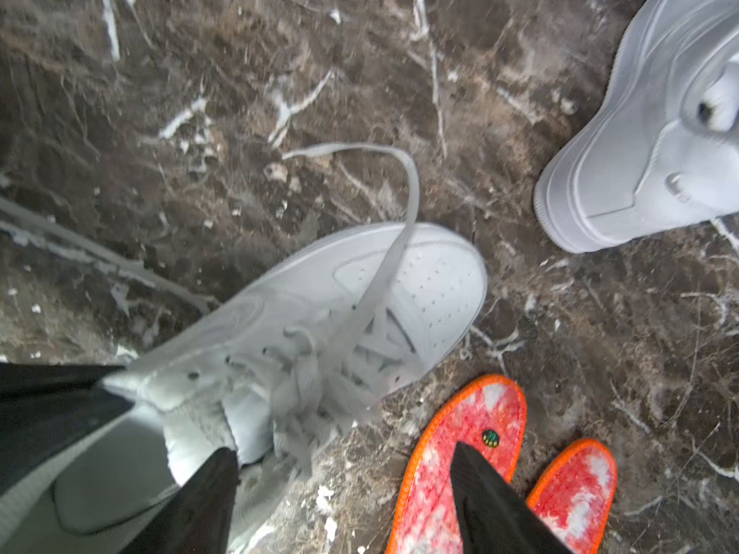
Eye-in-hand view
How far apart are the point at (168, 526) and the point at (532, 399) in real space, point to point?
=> About 27.6 cm
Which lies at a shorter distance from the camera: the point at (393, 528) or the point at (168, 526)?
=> The point at (168, 526)
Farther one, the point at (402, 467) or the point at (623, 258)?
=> The point at (623, 258)
